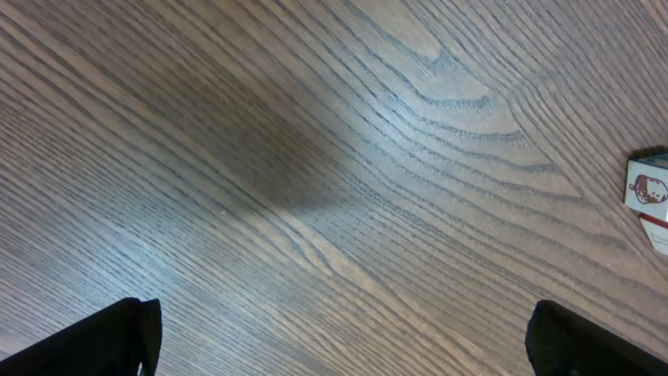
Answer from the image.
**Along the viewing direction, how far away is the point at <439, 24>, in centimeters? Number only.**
19.7

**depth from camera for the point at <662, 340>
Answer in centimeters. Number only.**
28.3

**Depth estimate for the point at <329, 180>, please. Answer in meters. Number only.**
0.215

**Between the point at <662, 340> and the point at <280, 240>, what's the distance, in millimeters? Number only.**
302

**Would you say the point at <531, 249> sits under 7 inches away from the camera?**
no

